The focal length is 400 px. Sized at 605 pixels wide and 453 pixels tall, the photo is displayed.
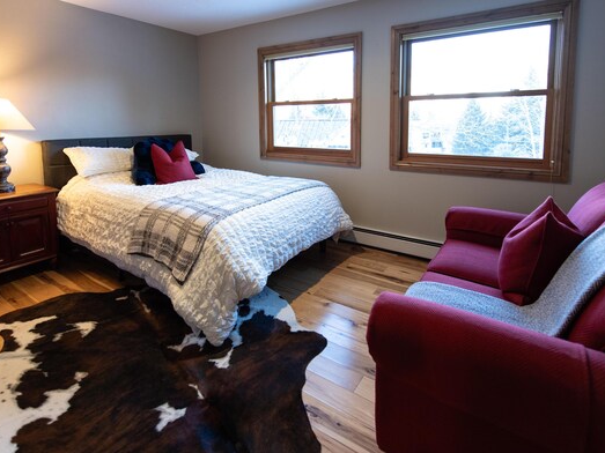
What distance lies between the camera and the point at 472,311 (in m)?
1.63

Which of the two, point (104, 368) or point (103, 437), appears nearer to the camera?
point (103, 437)

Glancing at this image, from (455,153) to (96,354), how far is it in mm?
3090

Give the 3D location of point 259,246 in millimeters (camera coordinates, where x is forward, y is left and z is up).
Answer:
(2523, 272, -128)

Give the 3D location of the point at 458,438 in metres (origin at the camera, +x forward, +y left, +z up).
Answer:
(1.29, -0.50, -0.68)

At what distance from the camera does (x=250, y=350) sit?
224 cm

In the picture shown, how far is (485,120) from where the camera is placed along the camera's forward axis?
10.8ft

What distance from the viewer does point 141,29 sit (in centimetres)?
424

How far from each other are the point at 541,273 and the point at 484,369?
0.77 meters

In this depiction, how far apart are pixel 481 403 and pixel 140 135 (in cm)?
424

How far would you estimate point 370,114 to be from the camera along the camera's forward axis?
3790mm

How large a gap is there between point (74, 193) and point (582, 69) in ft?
12.9

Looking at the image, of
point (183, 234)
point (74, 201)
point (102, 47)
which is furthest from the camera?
point (102, 47)

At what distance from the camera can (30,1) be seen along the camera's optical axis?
11.0ft

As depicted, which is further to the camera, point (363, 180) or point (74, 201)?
point (363, 180)

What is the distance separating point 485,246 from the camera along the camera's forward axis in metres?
2.53

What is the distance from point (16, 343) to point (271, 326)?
4.85 feet

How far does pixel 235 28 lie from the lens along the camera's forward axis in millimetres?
4553

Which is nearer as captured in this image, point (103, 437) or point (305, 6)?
point (103, 437)

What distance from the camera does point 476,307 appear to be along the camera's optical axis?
65.7 inches

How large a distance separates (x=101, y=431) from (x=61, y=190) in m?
2.52

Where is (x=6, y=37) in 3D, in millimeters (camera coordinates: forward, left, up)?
(3232, 2454, 1567)

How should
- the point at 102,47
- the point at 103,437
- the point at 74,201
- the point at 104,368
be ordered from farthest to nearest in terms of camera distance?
the point at 102,47, the point at 74,201, the point at 104,368, the point at 103,437
